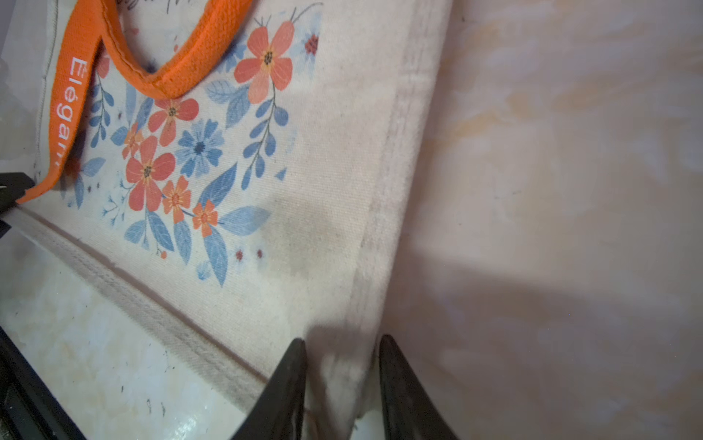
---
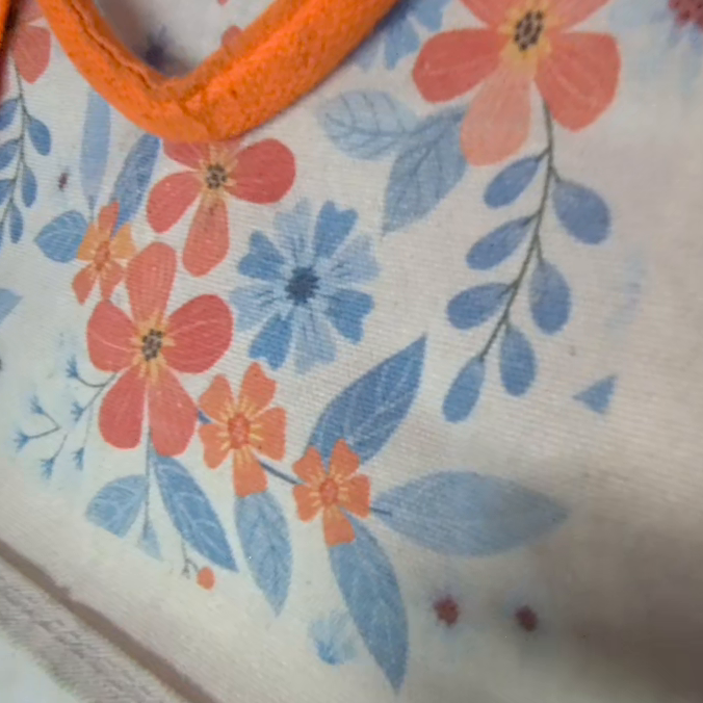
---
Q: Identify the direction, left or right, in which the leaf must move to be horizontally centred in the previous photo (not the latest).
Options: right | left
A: right
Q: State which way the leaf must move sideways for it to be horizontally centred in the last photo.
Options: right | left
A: left
